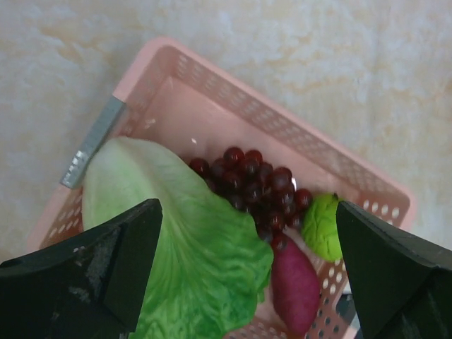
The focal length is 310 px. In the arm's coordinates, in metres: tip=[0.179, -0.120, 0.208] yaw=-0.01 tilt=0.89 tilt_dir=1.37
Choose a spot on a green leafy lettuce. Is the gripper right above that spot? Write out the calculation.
Green leafy lettuce: pixel (213, 258)
Spot straight below the gripper: (219, 193)
Gap right in the image: about -0.009 m
Gap up in the image: about -0.041 m
Image right, in the arm's axes = (cos(yaw), sin(yaw)) = (cos(-0.01), sin(-0.01)) = (1.000, -0.010)
Image up, in the arm's axes = (-sin(yaw), cos(yaw)) = (0.010, 1.000)
Move = gap right * image right + gap up * image up = -0.009 * (1.000, -0.010) + (-0.041) * (0.010, 1.000) = (-0.009, -0.041) m
Goal = tip + move = (0.179, -0.120) + (-0.009, -0.041) = (0.170, -0.161) m
Distance to move = sqrt((-0.009)^2 + (-0.041)^2) = 0.042 m
Lined up (within 0.02 m)? 0.042 >= 0.02, so no
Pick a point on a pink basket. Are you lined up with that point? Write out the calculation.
Pink basket: pixel (180, 105)
Spot straight below the gripper: (219, 193)
Gap right in the image: about -0.029 m
Gap up in the image: about 0.089 m
Image right, in the arm's axes = (cos(yaw), sin(yaw)) = (cos(-0.01), sin(-0.01)) = (1.000, -0.010)
Image up, in the arm's axes = (-sin(yaw), cos(yaw)) = (0.010, 1.000)
Move = gap right * image right + gap up * image up = -0.029 * (1.000, -0.010) + 0.089 * (0.010, 1.000) = (-0.028, 0.089) m
Goal = tip + move = (0.179, -0.120) + (-0.028, 0.089) = (0.151, -0.031) m
Distance to move = sqrt((-0.028)^2 + 0.089^2) = 0.093 m
Lined up (within 0.02 m)? 0.093 >= 0.02, so no
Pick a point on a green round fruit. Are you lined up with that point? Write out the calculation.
Green round fruit: pixel (319, 231)
Spot straight below the gripper: (219, 193)
Gap right in the image: about 0.107 m
Gap up in the image: about -0.042 m
Image right, in the arm's axes = (cos(yaw), sin(yaw)) = (cos(-0.01), sin(-0.01)) = (1.000, -0.010)
Image up, in the arm's axes = (-sin(yaw), cos(yaw)) = (0.010, 1.000)
Move = gap right * image right + gap up * image up = 0.107 * (1.000, -0.010) + (-0.042) * (0.010, 1.000) = (0.107, -0.043) m
Goal = tip + move = (0.179, -0.120) + (0.107, -0.043) = (0.286, -0.163) m
Distance to move = sqrt(0.107^2 + (-0.043)^2) = 0.115 m
Lined up (within 0.02 m)? 0.115 >= 0.02, so no
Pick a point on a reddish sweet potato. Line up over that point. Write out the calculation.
Reddish sweet potato: pixel (294, 279)
Spot straight below the gripper: (219, 193)
Gap right in the image: about 0.086 m
Gap up in the image: about -0.093 m
Image right, in the arm's axes = (cos(yaw), sin(yaw)) = (cos(-0.01), sin(-0.01)) = (1.000, -0.010)
Image up, in the arm's axes = (-sin(yaw), cos(yaw)) = (0.010, 1.000)
Move = gap right * image right + gap up * image up = 0.086 * (1.000, -0.010) + (-0.093) * (0.010, 1.000) = (0.085, -0.094) m
Goal = tip + move = (0.179, -0.120) + (0.085, -0.094) = (0.264, -0.214) m
Distance to move = sqrt(0.085^2 + (-0.094)^2) = 0.127 m
Lined up before the move (within 0.02 m)? 0.127 >= 0.02, so no
